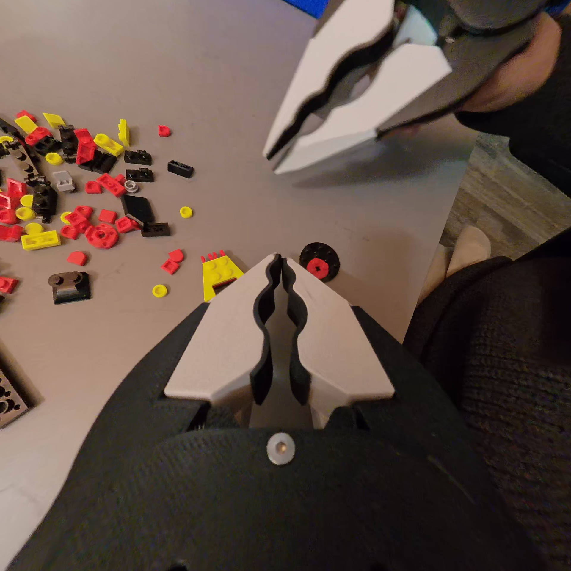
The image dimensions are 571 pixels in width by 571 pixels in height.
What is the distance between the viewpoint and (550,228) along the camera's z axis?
1462mm

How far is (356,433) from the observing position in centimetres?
5.3

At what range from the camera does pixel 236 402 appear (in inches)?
2.64

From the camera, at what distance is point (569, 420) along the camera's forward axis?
0.11 metres

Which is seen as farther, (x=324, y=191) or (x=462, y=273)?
(x=462, y=273)

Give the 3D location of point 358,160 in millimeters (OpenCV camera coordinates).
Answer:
(69, -119, 228)

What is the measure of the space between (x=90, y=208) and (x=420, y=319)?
25.4 centimetres

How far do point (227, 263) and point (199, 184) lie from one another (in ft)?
0.23

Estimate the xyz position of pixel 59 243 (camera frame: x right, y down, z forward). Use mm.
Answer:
(-133, -25, 141)

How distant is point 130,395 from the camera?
0.06m

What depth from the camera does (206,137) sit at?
0.19m

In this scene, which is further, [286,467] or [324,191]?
[324,191]

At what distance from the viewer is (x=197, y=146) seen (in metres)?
0.19

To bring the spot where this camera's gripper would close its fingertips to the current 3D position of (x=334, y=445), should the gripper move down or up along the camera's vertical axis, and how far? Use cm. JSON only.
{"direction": "down", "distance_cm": 4.8}

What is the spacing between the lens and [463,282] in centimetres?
22.2

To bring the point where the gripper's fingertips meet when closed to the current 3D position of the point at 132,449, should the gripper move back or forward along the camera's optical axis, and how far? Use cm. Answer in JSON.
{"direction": "back", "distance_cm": 9.9}

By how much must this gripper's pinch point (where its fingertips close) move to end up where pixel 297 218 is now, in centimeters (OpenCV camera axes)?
(1.0, -3.9, 3.9)

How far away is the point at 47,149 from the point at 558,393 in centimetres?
32.0

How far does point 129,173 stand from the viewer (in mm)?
162

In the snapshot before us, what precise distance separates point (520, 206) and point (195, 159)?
2.00m

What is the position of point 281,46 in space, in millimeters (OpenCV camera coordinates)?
(-4, -246, 247)

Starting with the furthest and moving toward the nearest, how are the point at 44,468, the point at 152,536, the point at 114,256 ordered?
the point at 114,256 > the point at 44,468 > the point at 152,536

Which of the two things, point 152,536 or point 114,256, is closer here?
point 152,536

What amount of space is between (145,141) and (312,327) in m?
0.19

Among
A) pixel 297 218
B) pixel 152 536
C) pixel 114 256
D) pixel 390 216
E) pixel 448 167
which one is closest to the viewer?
pixel 152 536

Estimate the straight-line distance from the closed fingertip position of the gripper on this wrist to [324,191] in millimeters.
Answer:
92

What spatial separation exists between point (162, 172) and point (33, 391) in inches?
5.93
